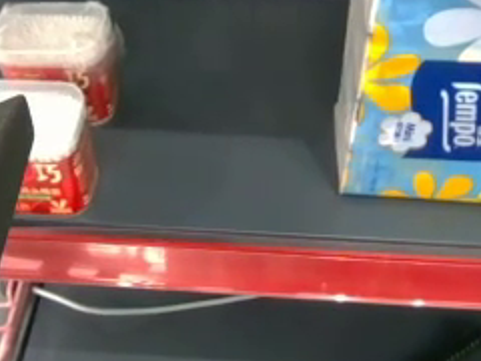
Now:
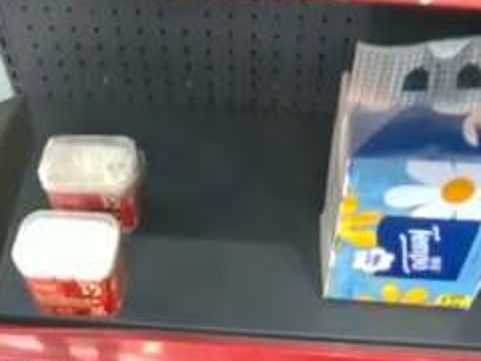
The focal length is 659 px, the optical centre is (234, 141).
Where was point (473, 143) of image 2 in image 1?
out of view
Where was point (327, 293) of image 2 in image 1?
[345, 186]
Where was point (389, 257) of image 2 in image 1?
[426, 128]
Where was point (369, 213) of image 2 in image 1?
[403, 56]
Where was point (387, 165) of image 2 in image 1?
out of view
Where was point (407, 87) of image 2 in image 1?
out of view
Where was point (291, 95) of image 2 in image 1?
out of view
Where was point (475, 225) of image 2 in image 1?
out of view
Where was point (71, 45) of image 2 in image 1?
out of view
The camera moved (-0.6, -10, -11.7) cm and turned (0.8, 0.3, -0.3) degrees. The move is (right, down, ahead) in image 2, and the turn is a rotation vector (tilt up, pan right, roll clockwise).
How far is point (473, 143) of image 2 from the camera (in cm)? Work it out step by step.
Match in image 1: out of view, so can't triangulate
Depth by eye ≈ 47.3 cm
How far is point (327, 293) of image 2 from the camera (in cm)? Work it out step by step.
Match in image 1: (345, 186)
Lens distortion: small
Without the rotation = (345, 186) rotated by (-0.8, -0.3, 0.3) degrees = (341, 196)
Disparity in y = 196 − 293 = -97 px
Pixels from centre = 196 − 141 = 55 px
Depth = (focal length × move down − pixels from centre × move ahead) / disparity = (659 × (-10) − 55 × (-11.7)) / (-97) = (-6590 − (-643.5)) / (-97) = -5946.5 / (-97) = 61.3 cm
